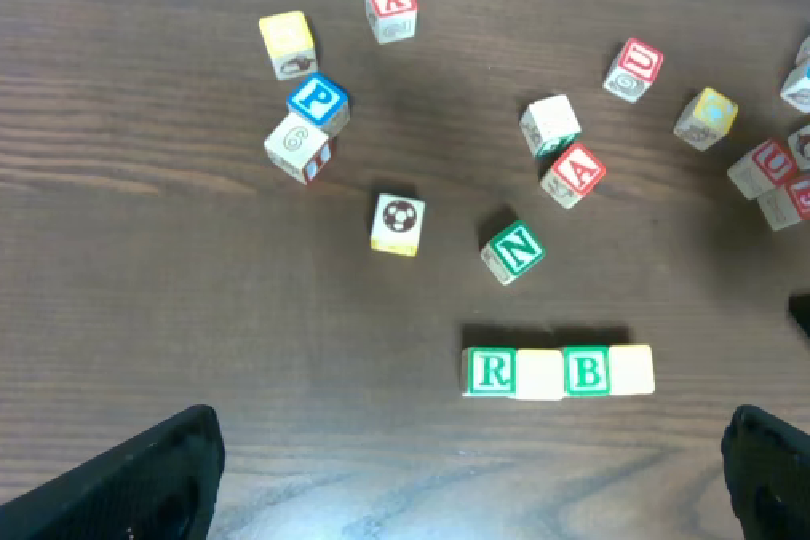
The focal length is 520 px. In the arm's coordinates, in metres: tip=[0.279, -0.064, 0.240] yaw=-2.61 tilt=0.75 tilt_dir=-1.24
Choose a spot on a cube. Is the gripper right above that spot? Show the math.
Cube: pixel (395, 235)
Spot straight below the gripper: (395, 409)
Offset right in the image ~ -0.006 m
Offset up in the image ~ 0.104 m
Image right, in the arm's axes = (cos(yaw), sin(yaw)) = (cos(-2.61), sin(-2.61)) = (-0.862, -0.507)
Image up, in the arm's axes = (-sin(yaw), cos(yaw)) = (0.507, -0.862)
Move = offset right * image right + offset up * image up = -0.006 * (-0.862, -0.507) + 0.104 * (0.507, -0.862) = (0.058, -0.087) m
Goal = tip + move = (0.279, -0.064) + (0.058, -0.087) = (0.337, -0.151) m
Distance to move = sqrt(0.058**2 + (-0.087)**2) = 0.105 m
Lined up (within 0.02 m)? 0.105 >= 0.02, so no
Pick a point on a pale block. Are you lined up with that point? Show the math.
Pale block: pixel (540, 363)
Spot straight below the gripper: (395, 409)
Offset right in the image ~ 0.086 m
Offset up in the image ~ 0.028 m
Image right, in the arm's axes = (cos(yaw), sin(yaw)) = (cos(-2.61), sin(-2.61)) = (-0.862, -0.507)
Image up, in the arm's axes = (-sin(yaw), cos(yaw)) = (0.507, -0.862)
Move = offset right * image right + offset up * image up = 0.086 * (-0.862, -0.507) + 0.028 * (0.507, -0.862) = (-0.060, -0.068) m
Goal = tip + move = (0.279, -0.064) + (-0.060, -0.068) = (0.219, -0.132) m
Distance to move = sqrt((-0.060)**2 + (-0.068)**2) = 0.091 m
Lined up (within 0.02 m)? 0.091 >= 0.02, so no
